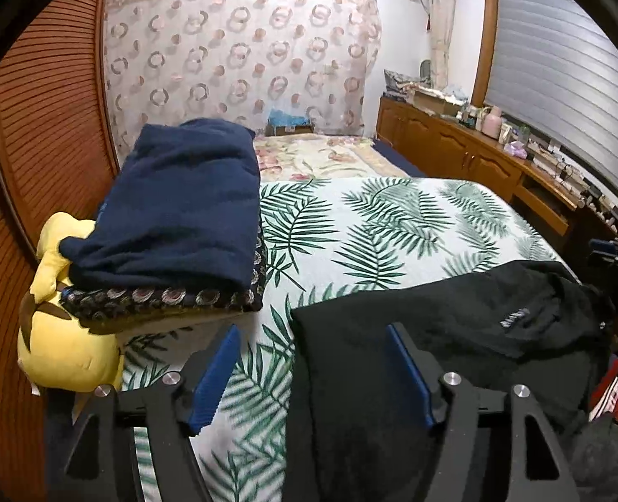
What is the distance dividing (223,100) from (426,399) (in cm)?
209.9

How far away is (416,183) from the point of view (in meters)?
0.443

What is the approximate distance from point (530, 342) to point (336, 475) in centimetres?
22.5

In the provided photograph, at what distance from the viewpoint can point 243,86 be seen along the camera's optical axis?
1632mm

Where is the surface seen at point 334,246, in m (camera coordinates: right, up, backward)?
(0.028, 0.005, -0.285)

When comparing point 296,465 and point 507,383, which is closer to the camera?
point 296,465

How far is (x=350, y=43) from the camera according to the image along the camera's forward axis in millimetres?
1579

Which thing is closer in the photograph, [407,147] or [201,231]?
[201,231]

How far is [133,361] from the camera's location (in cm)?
16.0

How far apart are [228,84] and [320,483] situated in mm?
2115

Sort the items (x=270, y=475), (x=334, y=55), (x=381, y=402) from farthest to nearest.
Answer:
(x=334, y=55) → (x=381, y=402) → (x=270, y=475)

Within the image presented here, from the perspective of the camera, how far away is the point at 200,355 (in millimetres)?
85

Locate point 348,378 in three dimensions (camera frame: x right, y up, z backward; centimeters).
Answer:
(2.8, -8.9, -16.6)

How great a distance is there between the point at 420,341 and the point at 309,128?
190.1 centimetres

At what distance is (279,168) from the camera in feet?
3.410

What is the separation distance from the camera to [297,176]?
3.251 ft

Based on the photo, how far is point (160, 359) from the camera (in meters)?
0.164

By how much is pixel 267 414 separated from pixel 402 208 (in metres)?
0.326

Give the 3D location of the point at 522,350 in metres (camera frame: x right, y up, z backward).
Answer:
(0.210, -0.094, -0.176)

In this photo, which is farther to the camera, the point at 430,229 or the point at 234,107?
the point at 234,107

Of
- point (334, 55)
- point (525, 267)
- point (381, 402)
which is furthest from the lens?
point (334, 55)

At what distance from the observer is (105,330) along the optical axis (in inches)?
6.25

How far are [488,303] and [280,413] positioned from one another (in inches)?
9.10
